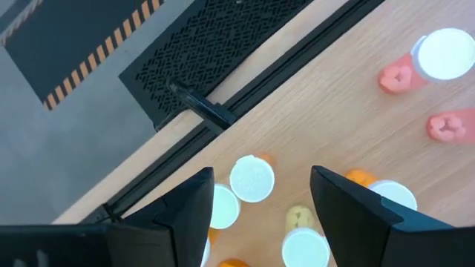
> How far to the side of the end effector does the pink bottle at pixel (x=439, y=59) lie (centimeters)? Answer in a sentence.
The horizontal offset in the image from the tool tip to the pink bottle at pixel (x=439, y=59) is 9.3 centimeters right.
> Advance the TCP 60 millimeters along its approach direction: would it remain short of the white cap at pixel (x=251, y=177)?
Nope
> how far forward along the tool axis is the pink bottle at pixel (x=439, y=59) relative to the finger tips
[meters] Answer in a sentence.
Along where the gripper points, the separation between its tips and the pink bottle at pixel (x=439, y=59) is 0.032 meters.
